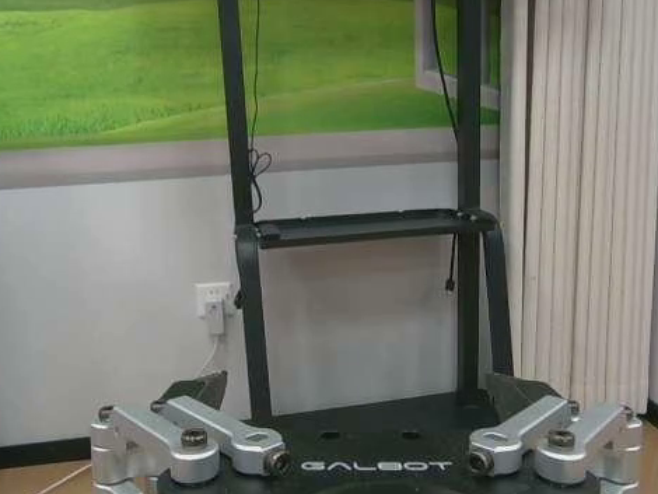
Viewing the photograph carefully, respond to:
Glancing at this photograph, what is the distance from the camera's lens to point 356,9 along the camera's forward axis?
1.260 metres

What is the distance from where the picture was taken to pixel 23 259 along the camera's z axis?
125.9 centimetres

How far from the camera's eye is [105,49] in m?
1.198

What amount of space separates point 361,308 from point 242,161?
0.498 m

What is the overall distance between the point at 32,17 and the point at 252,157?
21.43 inches

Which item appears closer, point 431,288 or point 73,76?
point 73,76

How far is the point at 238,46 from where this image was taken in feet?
3.636

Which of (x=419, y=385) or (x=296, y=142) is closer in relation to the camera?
(x=296, y=142)

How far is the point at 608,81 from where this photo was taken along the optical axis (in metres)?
1.227

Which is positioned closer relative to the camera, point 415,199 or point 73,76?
point 73,76

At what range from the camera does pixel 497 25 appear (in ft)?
4.196

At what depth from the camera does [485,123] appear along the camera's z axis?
134.2 cm

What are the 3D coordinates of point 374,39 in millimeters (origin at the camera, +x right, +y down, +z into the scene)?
(105, -482, 1279)

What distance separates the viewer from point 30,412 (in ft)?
4.377

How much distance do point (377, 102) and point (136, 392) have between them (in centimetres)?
92.8

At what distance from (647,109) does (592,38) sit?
21.4cm

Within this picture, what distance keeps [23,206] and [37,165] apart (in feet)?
0.325

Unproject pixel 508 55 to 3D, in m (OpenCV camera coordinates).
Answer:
(0.400, -0.427, 1.220)

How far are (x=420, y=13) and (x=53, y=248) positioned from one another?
1014 millimetres

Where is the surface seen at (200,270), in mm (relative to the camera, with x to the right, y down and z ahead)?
(-310, 58, 1325)

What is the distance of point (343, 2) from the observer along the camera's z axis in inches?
49.30
